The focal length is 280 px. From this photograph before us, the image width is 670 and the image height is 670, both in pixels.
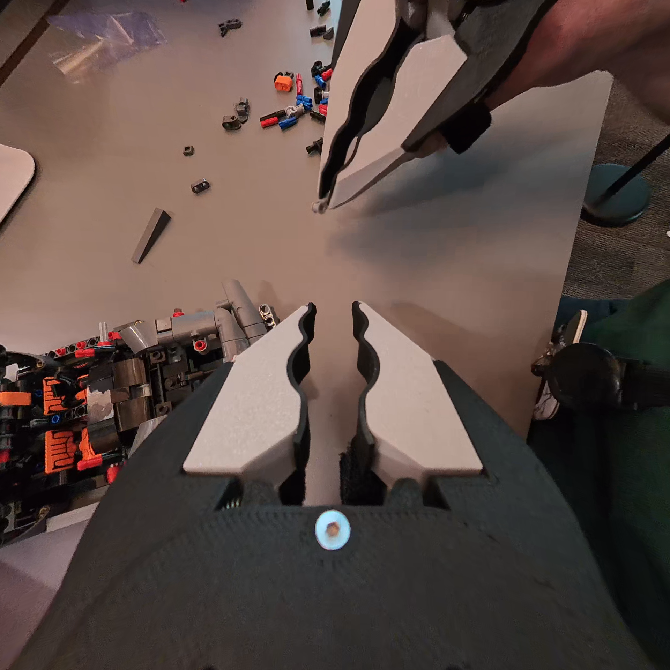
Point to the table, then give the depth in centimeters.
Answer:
(417, 253), 21.0 centimeters

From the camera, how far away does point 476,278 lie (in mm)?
200

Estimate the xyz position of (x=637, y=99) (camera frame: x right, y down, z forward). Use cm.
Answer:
(17.6, -13.7, 16.3)

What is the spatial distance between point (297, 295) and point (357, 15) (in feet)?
0.50

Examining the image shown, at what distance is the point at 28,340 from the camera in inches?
8.83

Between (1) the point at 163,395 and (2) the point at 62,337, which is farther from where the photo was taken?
(2) the point at 62,337

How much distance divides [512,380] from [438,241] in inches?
4.32

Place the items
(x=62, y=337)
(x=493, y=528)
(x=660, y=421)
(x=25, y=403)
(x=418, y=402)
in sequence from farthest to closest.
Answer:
1. (x=62, y=337)
2. (x=25, y=403)
3. (x=660, y=421)
4. (x=418, y=402)
5. (x=493, y=528)

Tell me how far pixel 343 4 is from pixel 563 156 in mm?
190

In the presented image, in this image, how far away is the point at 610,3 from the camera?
0.377ft

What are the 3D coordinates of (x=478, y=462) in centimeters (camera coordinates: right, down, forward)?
(3.3, 2.9, 6.4)

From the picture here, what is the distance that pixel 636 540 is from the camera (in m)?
0.12

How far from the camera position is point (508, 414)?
0.18 meters

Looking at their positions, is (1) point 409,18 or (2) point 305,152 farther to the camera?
(2) point 305,152

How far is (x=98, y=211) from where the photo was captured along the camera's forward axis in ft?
0.82

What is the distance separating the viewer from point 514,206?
8.30 inches

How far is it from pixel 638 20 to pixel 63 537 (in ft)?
1.36

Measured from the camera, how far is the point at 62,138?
277 mm
